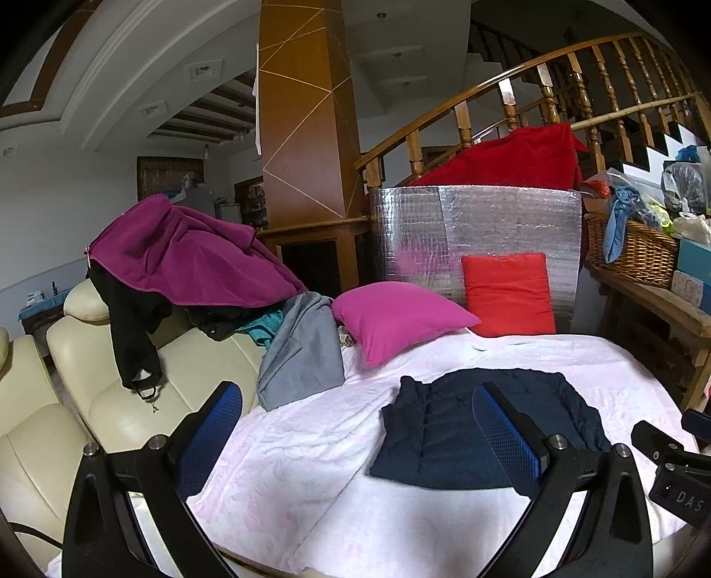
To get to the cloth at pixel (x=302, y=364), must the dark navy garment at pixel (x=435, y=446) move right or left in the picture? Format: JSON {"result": "left"}
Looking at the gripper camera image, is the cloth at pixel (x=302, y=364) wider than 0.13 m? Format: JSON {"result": true}
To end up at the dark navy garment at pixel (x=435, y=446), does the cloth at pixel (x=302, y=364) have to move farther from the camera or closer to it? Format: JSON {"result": "closer"}
